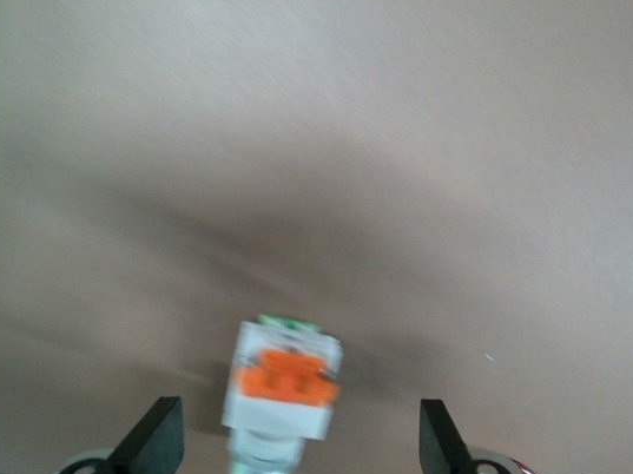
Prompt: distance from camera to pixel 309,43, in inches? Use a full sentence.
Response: Pixel 309,43 appears at a camera distance of 6.5in.

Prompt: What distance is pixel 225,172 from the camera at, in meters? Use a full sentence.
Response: The distance between the lens and pixel 225,172 is 0.175m.

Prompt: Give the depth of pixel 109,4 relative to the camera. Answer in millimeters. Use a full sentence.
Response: In this image, the depth of pixel 109,4 is roughly 157mm.

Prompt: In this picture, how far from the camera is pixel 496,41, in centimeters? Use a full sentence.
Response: The z-distance from the camera to pixel 496,41 is 17.0cm.

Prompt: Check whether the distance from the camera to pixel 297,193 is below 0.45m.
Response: yes

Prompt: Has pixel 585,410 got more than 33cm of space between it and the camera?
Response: no

